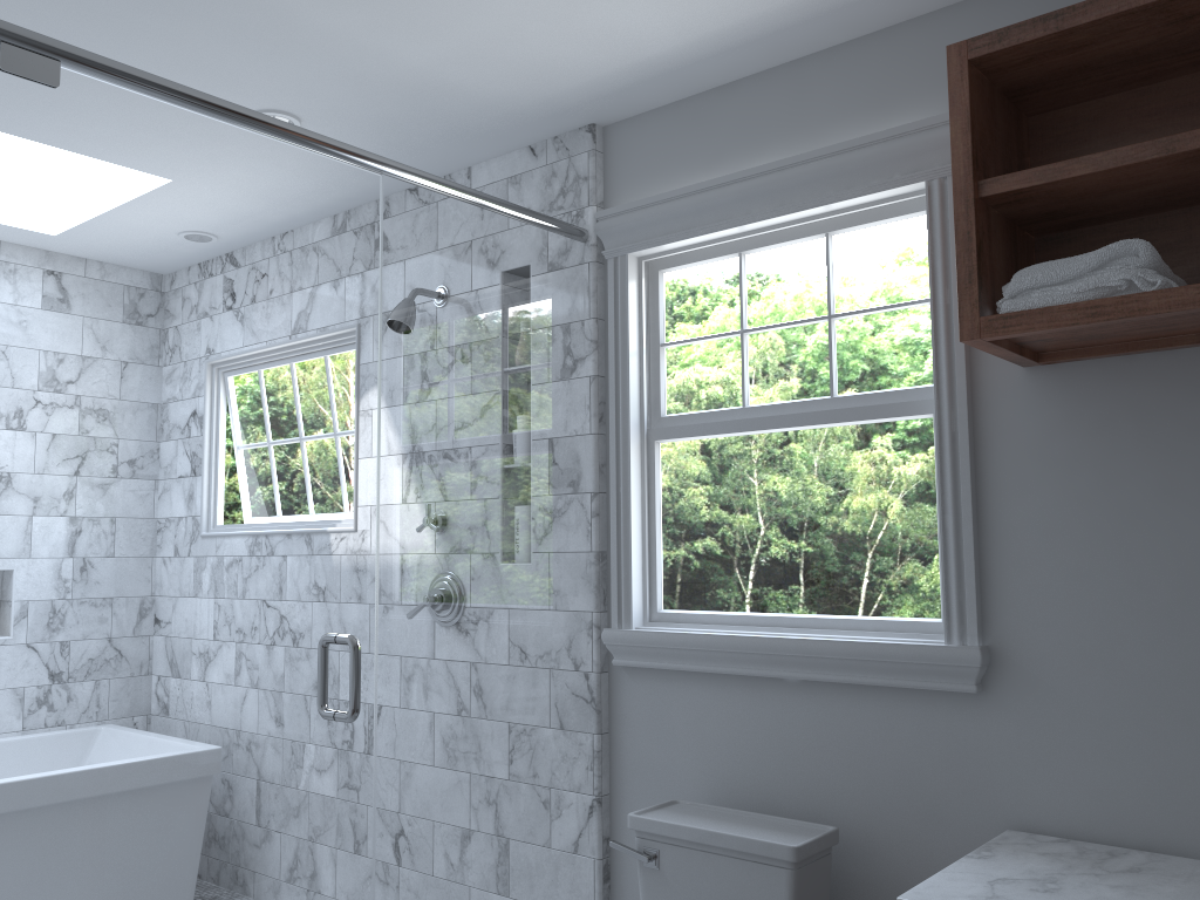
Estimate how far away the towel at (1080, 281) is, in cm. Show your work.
Edge pixels: (997, 311), (1185, 282)
Physical size ~ 34.8 cm
Size in the image = sqrt((1185 - 997)**2 + (311 - 282)**2) = 190 px
Focal length ~ 1040 px
Distance = focal length * physical size / size in the image = 1040 * 34.8 / 190 = 190.5 cm
